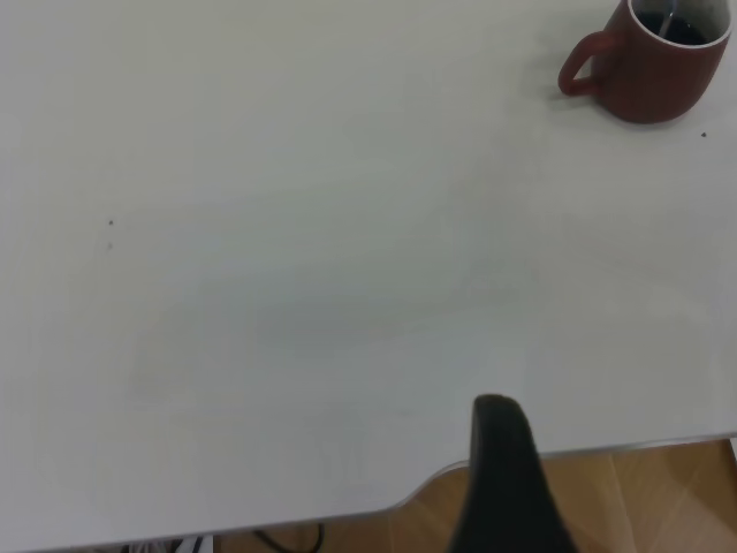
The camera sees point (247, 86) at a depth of 23.9 in.
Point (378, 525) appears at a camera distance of 63.8 in.
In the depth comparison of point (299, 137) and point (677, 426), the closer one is point (677, 426).
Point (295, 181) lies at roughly 22.3 in from the camera.
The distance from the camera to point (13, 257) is 21.1 in.
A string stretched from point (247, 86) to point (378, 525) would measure 49.2 in.
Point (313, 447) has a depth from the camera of 18.7 in.
